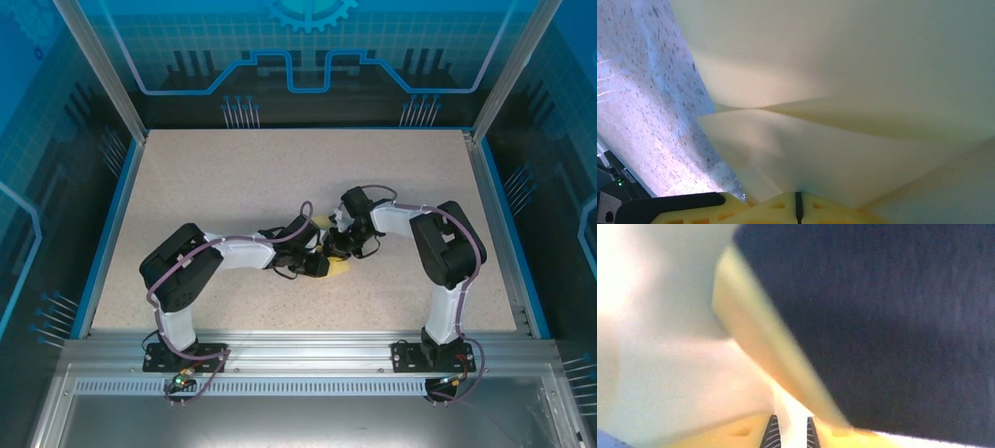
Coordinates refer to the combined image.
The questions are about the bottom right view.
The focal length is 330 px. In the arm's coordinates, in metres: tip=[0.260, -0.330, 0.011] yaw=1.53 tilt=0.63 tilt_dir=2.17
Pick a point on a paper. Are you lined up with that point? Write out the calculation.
Paper: at (645, 279)
Where the gripper would land, going straight down: (785, 427)
Error right in the image ≈ -0.036 m
Error up in the image ≈ 0.044 m
Image right, in the arm's axes = (cos(yaw), sin(yaw)) = (cos(1.53), sin(1.53)) = (0.041, 0.999)
Image up, in the arm's axes = (-sin(yaw), cos(yaw)) = (-0.999, 0.041)
Move = error right · image right + error up · image up = -0.036 · (0.041, 0.999) + 0.044 · (-0.999, 0.041) = (-0.045, -0.034) m
Goal = tip + move = (0.260, -0.330) + (-0.045, -0.034) = (0.215, -0.364) m
Distance to move = √((-0.045)² + (-0.034)²) = 0.056 m
Lined up (within 0.02 m)? 0.056 ≥ 0.02, so no
